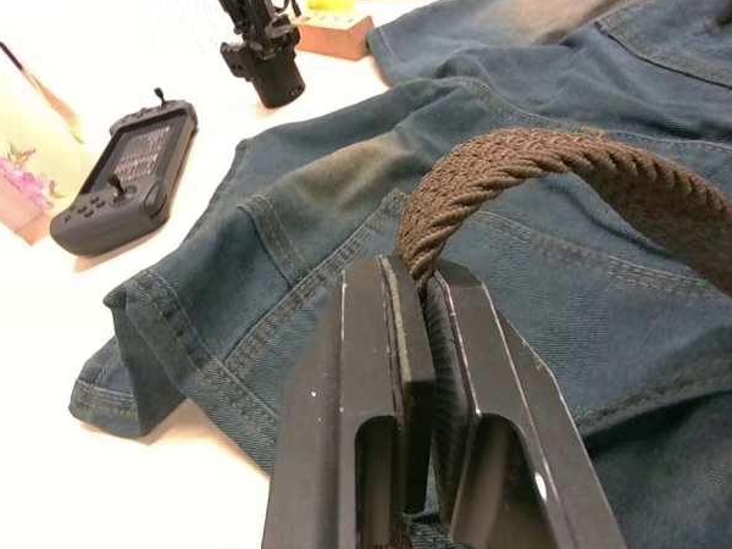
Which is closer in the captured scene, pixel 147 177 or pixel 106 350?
pixel 106 350

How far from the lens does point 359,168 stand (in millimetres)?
286

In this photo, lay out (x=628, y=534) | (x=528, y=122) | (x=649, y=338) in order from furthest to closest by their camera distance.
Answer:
1. (x=528, y=122)
2. (x=649, y=338)
3. (x=628, y=534)

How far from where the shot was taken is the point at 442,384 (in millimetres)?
66

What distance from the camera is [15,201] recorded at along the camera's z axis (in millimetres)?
462

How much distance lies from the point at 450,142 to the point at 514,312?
0.143 metres

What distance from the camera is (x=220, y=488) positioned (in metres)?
0.219

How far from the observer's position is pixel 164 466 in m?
0.238

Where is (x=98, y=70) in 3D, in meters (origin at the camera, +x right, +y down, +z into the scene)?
(-0.287, -0.219, 0.512)

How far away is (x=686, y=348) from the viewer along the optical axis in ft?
0.571

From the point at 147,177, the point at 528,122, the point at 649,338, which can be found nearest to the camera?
the point at 649,338

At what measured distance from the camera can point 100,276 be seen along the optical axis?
0.385m

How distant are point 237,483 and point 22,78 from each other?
422 mm

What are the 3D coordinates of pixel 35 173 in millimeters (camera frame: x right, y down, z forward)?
(-315, -96, 458)

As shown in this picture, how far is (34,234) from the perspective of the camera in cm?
47.1

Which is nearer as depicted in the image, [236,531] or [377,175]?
[236,531]

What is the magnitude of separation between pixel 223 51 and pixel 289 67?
0.067 meters

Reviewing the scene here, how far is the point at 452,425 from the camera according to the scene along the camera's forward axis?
6.3 cm

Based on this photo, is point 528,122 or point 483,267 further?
point 528,122

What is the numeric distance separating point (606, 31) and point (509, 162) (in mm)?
346

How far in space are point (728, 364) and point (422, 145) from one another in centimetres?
20.5

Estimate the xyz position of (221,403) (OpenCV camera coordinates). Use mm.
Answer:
(-68, 60, 226)
